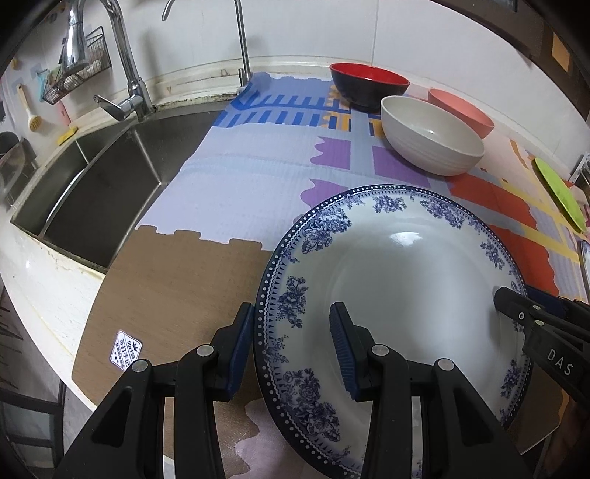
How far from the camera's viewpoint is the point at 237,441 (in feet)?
0.29

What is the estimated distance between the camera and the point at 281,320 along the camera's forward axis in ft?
0.37

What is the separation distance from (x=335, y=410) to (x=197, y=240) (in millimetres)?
147

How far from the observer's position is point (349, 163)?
20.7cm

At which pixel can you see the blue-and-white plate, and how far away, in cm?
[398, 294], 13.1 cm

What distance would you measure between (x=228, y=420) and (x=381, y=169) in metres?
0.24

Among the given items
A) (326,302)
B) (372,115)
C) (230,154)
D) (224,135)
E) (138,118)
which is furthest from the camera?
(138,118)

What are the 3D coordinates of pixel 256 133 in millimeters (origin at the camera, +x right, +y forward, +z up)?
(-43, 244, 141)

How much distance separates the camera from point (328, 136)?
0.24 m

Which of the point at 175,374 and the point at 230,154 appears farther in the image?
the point at 230,154

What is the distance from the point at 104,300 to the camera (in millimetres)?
136

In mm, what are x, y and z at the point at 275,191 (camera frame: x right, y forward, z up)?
(-14, 187, 51)

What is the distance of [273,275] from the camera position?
0.12 meters

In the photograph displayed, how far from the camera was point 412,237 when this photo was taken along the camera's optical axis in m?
0.15

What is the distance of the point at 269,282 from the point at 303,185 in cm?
10.1

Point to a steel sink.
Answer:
[92, 192]

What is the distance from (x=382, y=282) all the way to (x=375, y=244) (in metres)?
0.03

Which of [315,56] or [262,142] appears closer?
[262,142]

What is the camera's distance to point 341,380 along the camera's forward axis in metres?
0.10
